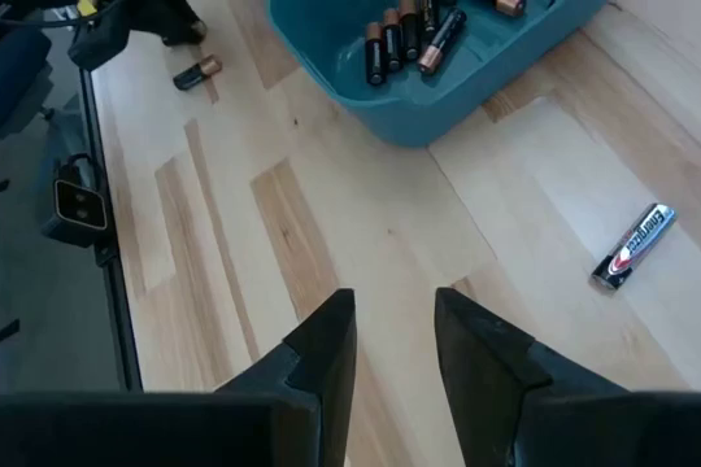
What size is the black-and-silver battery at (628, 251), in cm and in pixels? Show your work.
Physical span ≈ 5.2 cm
Endpoints: (601, 285), (667, 206)
Apparent span = √((667 − 601)² + (285 − 206)²) = 103 px
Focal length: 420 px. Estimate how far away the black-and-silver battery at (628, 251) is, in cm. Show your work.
Distance from the camera = focal length × physical span / apparent span = 420 × 5.2 / 103 = 21.2 cm
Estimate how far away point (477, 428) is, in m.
0.077
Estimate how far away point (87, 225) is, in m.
0.359
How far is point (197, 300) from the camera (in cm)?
32.7
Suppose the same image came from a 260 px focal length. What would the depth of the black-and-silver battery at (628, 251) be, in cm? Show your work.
Distance from the camera = focal length × physical span / apparent span = 260 × 5.2 / 103 = 13.1 cm
